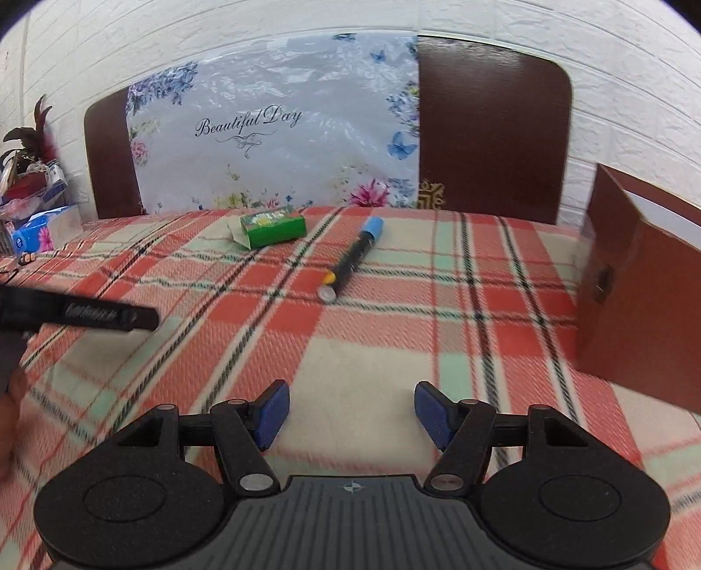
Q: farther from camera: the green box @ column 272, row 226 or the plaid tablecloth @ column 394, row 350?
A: green box
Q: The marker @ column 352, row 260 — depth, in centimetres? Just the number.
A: 26.7
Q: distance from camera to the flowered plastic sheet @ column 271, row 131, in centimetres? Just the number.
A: 38.3
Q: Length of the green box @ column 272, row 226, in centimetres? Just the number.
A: 6.0
